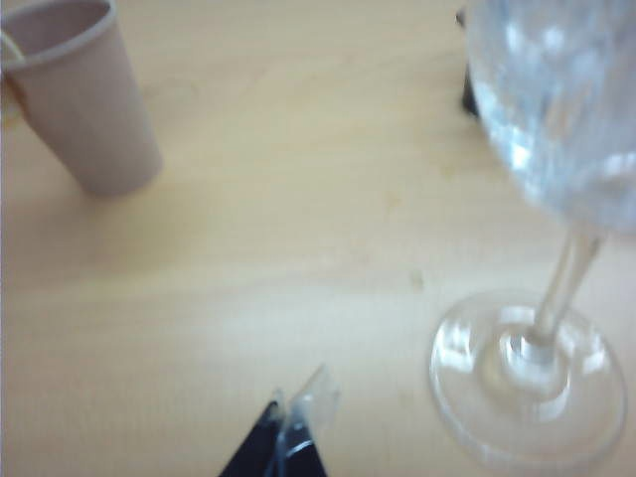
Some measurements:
Give the distance from the end effector fingertips to the beige paper cup. Tell me briefly.
=> The gap from the gripper tips to the beige paper cup is around 209 millimeters.
